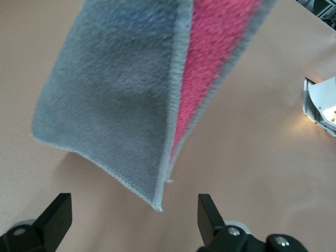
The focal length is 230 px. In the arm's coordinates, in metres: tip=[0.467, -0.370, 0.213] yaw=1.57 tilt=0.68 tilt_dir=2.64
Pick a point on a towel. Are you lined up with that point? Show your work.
Towel: at (136, 81)
Going straight down, the gripper lands at: (93, 219)
Offset right in the image: about -0.023 m, after correcting for the viewing angle (in raw pixels, the point is right of the landing spot)
Offset up in the image: about 0.049 m
Image right, in the arm's axes = (cos(yaw), sin(yaw)) = (cos(1.57), sin(1.57)) = (0.001, 1.000)
Image up, in the arm's axes = (-sin(yaw), cos(yaw)) = (-1.000, 0.001)
Move = offset right * image right + offset up * image up = -0.023 * (0.001, 1.000) + 0.049 * (-1.000, 0.001) = (-0.049, -0.023) m
Target = tip + move = (0.467, -0.370) + (-0.049, -0.023) = (0.418, -0.393) m
Distance to move = sqrt((-0.049)^2 + (-0.023)^2) = 0.054 m
Lined up (within 0.02 m)? 0.054 >= 0.02, so no
